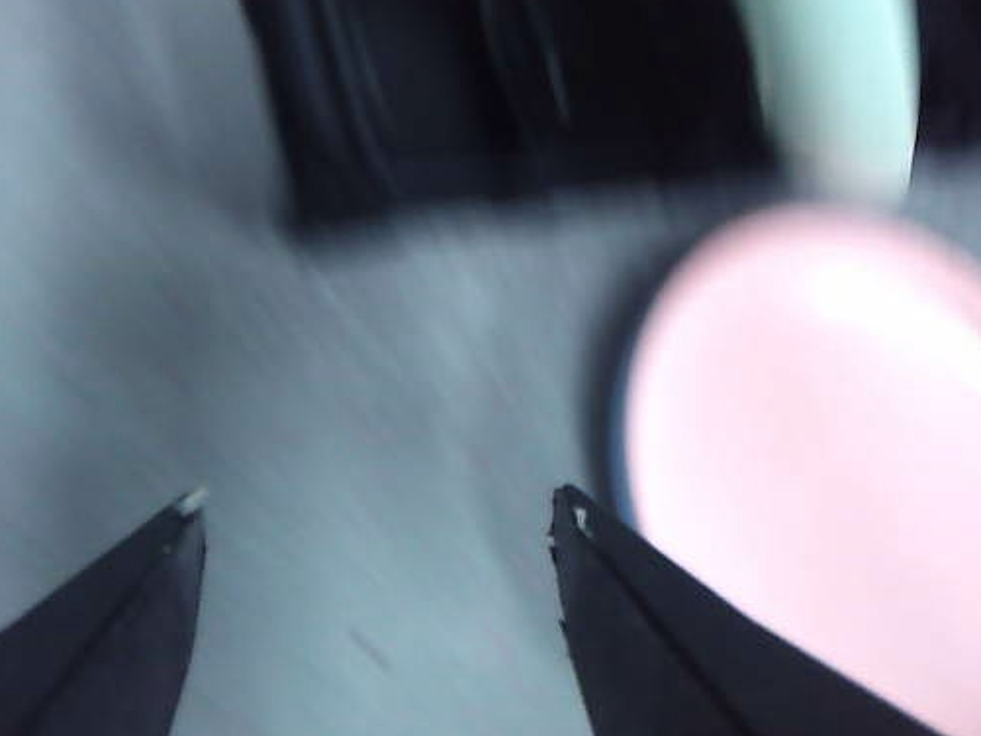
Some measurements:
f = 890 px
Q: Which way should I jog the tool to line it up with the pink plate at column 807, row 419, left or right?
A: Right
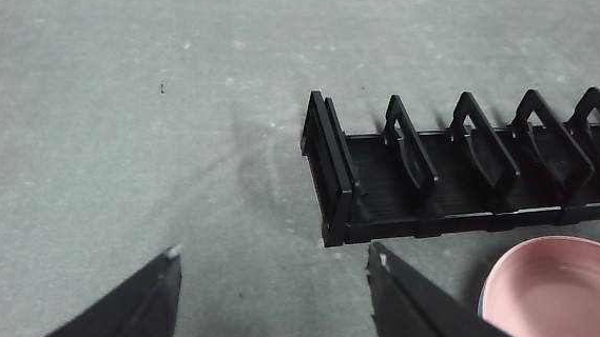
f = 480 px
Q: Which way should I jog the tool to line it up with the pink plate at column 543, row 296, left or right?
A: Right
